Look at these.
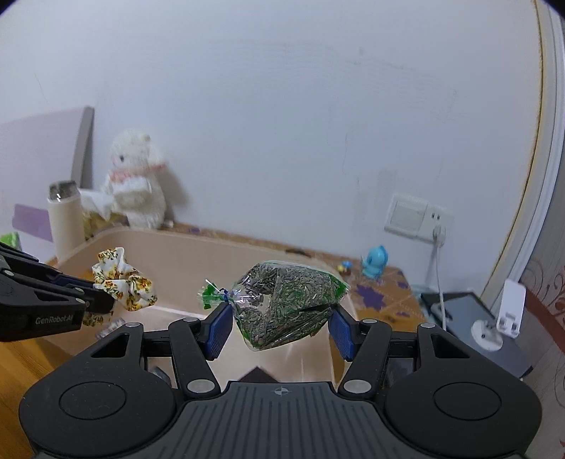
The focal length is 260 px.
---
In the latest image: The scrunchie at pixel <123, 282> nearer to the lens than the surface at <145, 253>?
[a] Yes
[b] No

[a]

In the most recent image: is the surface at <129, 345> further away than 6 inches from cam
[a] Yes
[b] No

[b]

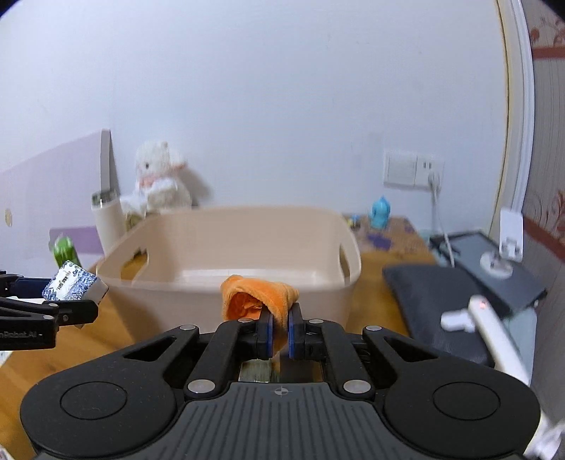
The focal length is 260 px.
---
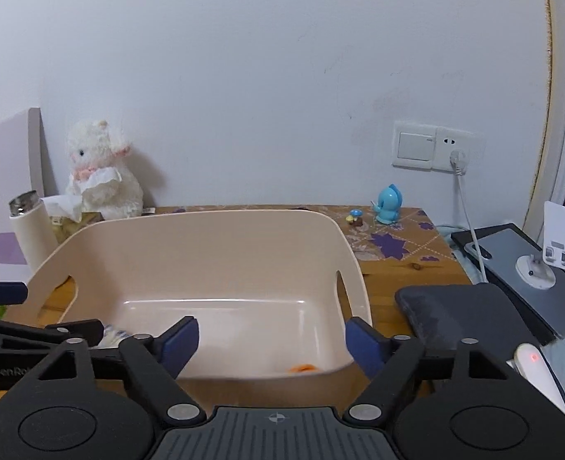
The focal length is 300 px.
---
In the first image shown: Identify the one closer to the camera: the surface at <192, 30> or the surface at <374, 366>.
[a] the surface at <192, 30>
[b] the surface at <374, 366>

[b]

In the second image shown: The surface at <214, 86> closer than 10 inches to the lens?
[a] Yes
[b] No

[b]

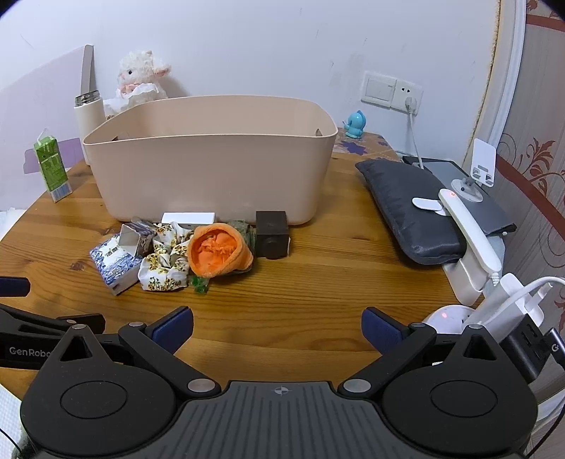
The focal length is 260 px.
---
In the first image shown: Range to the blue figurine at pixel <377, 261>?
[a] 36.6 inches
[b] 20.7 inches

[b]

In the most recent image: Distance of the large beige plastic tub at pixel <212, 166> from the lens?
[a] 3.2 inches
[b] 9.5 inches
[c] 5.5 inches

[b]

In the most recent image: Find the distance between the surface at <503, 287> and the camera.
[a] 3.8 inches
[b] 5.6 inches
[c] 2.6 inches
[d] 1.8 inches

[b]

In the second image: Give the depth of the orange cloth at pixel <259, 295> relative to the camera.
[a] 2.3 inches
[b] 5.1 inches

[b]

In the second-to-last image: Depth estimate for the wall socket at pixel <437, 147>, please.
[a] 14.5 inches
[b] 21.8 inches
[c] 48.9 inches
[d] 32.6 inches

[b]

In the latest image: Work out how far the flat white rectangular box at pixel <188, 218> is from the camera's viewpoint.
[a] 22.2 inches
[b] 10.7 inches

[b]

